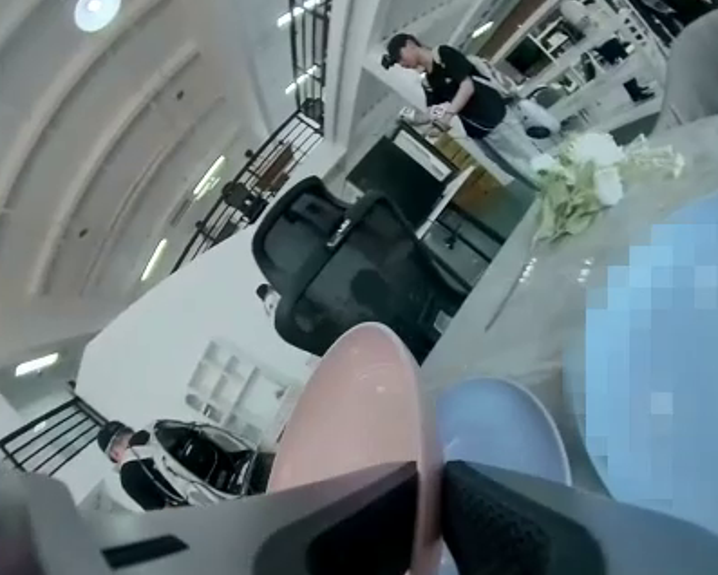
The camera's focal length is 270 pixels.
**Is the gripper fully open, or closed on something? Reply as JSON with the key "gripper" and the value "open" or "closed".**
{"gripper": "closed"}

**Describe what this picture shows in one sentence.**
A gripper holds a pink plate near blue plates on a table with white flowers, in a workspace with a black mesh office chair and people wearing dark caps in the background.

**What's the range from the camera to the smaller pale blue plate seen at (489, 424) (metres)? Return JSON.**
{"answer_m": 0.21}

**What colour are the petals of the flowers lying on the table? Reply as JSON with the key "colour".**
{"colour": "white"}

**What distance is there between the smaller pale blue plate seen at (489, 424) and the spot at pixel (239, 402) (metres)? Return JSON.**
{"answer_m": 3.81}

